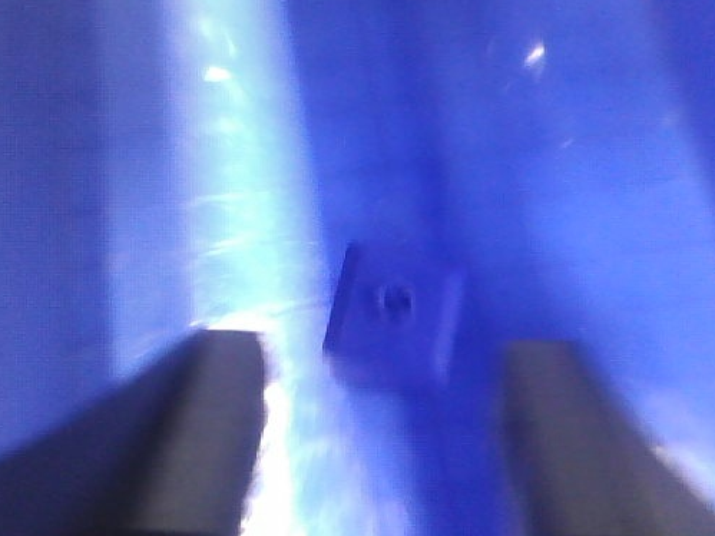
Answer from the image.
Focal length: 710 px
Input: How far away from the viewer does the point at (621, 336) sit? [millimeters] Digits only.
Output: 301
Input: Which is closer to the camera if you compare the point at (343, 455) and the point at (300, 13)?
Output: point at (343, 455)
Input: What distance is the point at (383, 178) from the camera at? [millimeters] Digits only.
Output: 326
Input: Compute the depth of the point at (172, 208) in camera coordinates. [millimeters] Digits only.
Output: 324
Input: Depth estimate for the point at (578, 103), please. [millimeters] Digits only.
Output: 341
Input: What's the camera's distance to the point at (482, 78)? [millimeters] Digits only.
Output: 346
